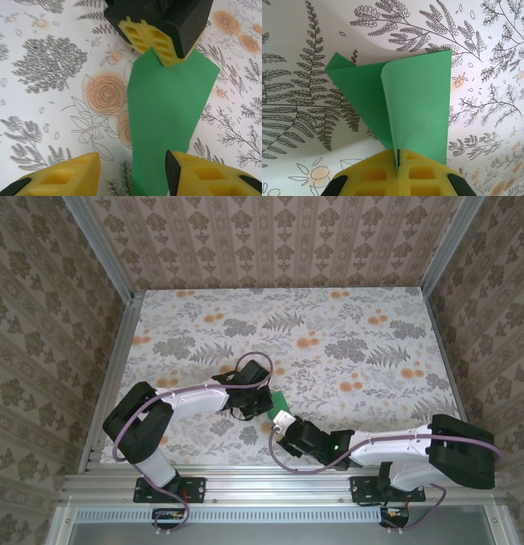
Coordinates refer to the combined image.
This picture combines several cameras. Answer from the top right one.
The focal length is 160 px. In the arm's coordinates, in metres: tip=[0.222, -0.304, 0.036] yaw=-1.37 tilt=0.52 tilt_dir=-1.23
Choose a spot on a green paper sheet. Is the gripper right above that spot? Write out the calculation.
Green paper sheet: at (419, 102)
Going straight down, the gripper lands at: (382, 138)
Error right in the picture ≈ 0.029 m
Error up in the picture ≈ 0.022 m
Picture right, in the arm's axes = (cos(yaw), sin(yaw)) = (cos(-1.37), sin(-1.37)) = (0.199, -0.980)
Picture up, in the arm's axes = (-sin(yaw), cos(yaw)) = (0.980, 0.199)
Move = error right × picture right + error up × picture up = 0.029 × (0.199, -0.980) + 0.022 × (0.980, 0.199) = (0.027, -0.024) m
Goal = tip + move = (0.222, -0.304) + (0.027, -0.024) = (0.249, -0.328) m
Distance to move = √(0.027² + (-0.024)²) = 0.036 m
Lined up (within 0.02 m)? 0.036 ≥ 0.02, so no
